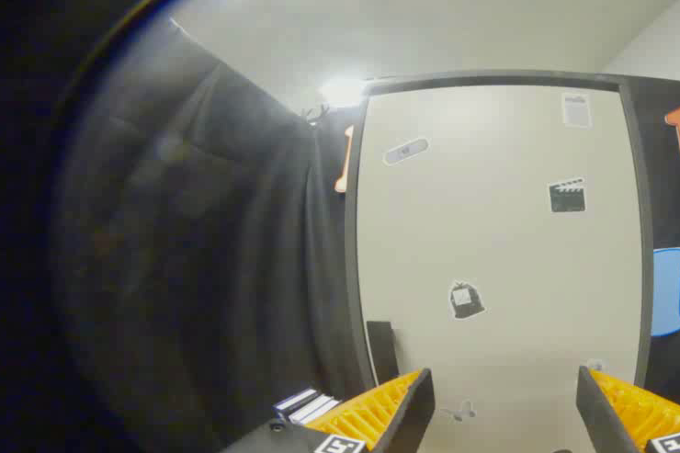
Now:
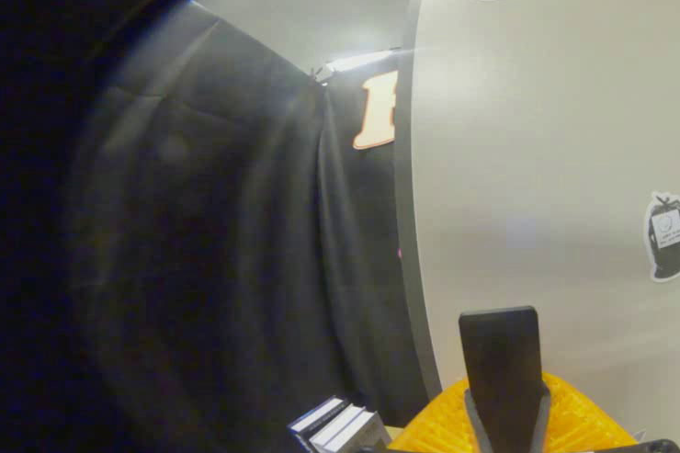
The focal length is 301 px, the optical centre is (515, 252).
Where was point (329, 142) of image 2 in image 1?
[315, 178]
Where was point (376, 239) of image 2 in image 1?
hidden
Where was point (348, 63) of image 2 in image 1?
[337, 102]
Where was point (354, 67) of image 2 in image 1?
[341, 107]
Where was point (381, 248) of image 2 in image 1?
hidden
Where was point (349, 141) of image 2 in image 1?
[332, 179]
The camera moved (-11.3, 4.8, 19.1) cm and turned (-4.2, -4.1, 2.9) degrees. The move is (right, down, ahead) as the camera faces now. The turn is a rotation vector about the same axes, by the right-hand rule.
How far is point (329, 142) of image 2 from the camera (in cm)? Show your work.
Match in image 1: (315, 178)
Lens distortion: too large to triangulate
Depth ≈ 74.9 cm
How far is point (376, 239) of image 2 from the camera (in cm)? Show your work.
Match in image 1: hidden, so can't triangulate
Depth ≈ 75.2 cm
